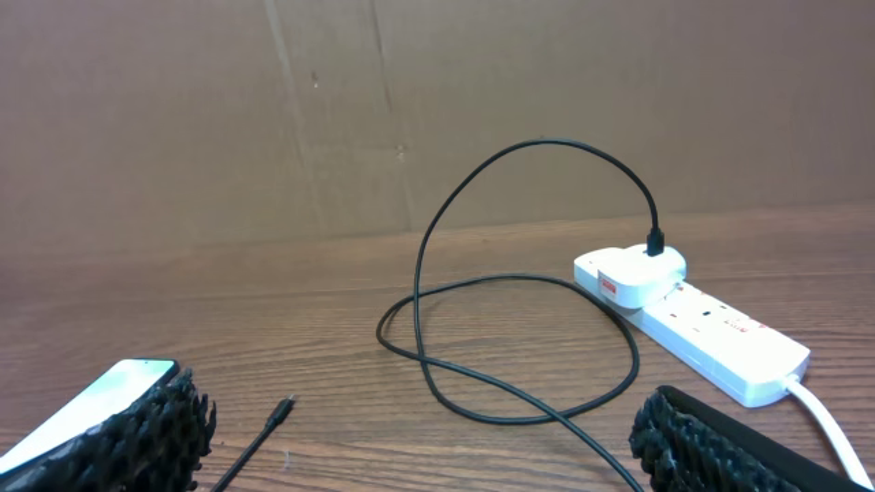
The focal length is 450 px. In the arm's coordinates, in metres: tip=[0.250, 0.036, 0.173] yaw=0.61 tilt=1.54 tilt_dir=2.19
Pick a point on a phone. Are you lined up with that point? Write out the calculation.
Phone: at (134, 375)
Going straight down, the gripper lands: below the image
Offset right in the image ≈ -0.323 m
Offset up in the image ≈ 0.252 m
Image right, in the arm's axes = (cos(yaw), sin(yaw)) = (cos(0.61), sin(0.61)) = (0.820, 0.573)
Image up, in the arm's axes = (-sin(yaw), cos(yaw)) = (-0.573, 0.820)
Move = offset right × image right + offset up × image up = -0.323 × (0.820, 0.573) + 0.252 × (-0.573, 0.820) = (-0.409, 0.022) m
Target = tip + move = (0.250, 0.036) + (-0.409, 0.022) = (-0.159, 0.058) m
Distance to move = √((-0.409)² + 0.022²) = 0.410 m
Lined up (within 0.02 m)? 0.410 ≥ 0.02, so no
